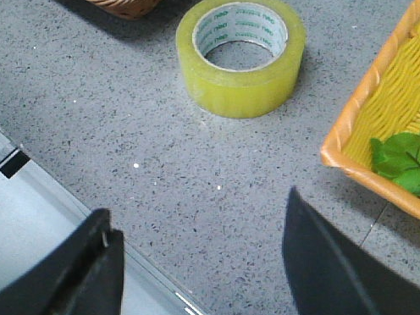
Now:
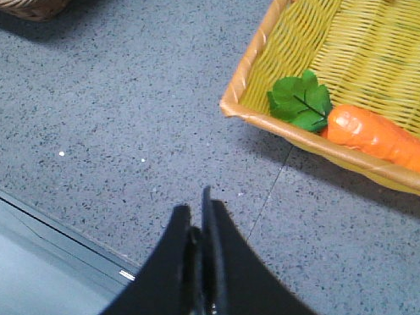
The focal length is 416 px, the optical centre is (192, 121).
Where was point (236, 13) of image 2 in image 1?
[337, 36]
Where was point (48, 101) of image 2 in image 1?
[128, 106]
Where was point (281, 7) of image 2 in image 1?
[399, 42]
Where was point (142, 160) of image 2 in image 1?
[218, 187]
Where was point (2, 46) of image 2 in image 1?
[88, 40]
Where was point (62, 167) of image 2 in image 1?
[135, 180]
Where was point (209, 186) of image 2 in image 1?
hidden
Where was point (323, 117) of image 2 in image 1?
out of view
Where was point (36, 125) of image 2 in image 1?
[114, 131]
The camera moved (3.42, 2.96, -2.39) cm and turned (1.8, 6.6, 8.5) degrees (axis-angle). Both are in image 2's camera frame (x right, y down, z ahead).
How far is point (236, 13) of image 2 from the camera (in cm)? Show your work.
In image 1: (337, 36)
Lens distortion: small
With the camera's turn undone = (337, 36) rotated by (-1.8, -6.6, -8.5) degrees = (272, 36)
Shift in x = 272 − 236 = 36 px
Pixels from centre = 272 − 192 = 80 px
Depth = (focal length × move right − pixels from centre × move ahead) / shift = (416 × 3.42 − 80 × (-2.39)) / 36 = (1422.72 − (-191.2)) / 36 = 1613.92 / 36 = 44.8 cm
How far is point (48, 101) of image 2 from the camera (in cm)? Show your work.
In image 1: (128, 106)
Lens distortion: small
With the camera's turn undone = (128, 106) rotated by (-1.8, -6.6, -8.5) degrees = (77, 132)
Shift in y = 132 − 101 = 31 px
Pixels from centre = 132 − 121 = 11 px
Depth = (focal length × move down − pixels from centre × move ahead) / shift = (416 × 2.96 − 11 × (-2.39)) / 31 = (1231.36 − (-26.29)) / 31 = 1257.65 / 31 = 40.6 cm
